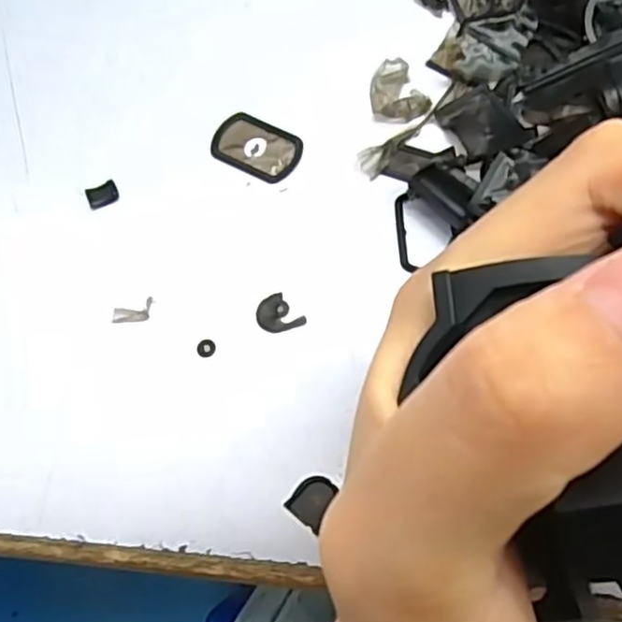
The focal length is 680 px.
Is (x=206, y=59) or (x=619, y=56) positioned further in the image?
(x=206, y=59)

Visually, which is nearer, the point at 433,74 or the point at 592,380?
the point at 592,380

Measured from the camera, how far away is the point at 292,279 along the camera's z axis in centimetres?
17.6

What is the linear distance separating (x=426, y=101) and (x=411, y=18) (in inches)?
1.23

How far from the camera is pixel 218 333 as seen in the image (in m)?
0.17

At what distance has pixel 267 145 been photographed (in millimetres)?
189

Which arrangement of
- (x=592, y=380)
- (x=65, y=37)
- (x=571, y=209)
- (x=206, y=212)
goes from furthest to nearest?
(x=65, y=37)
(x=206, y=212)
(x=571, y=209)
(x=592, y=380)

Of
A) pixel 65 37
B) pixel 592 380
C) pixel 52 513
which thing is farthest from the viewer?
pixel 65 37

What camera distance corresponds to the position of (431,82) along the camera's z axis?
0.632 ft

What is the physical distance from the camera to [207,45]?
202 mm

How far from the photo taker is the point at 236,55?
0.656ft

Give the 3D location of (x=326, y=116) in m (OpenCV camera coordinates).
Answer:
(0.005, -0.055, 0.191)

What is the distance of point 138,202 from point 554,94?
0.385 ft

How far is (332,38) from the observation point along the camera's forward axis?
0.659 ft

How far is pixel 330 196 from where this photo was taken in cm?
18.3

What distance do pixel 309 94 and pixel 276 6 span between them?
0.03 metres

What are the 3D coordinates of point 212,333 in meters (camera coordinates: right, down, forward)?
(-0.025, 0.006, 0.172)

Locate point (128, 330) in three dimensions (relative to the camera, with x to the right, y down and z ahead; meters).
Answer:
(-0.046, 0.005, 0.173)

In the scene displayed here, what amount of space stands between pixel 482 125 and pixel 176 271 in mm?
92

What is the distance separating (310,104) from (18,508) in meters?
0.13

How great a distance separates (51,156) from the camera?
19.2cm

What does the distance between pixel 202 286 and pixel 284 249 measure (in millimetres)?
24

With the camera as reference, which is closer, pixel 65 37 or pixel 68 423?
pixel 68 423
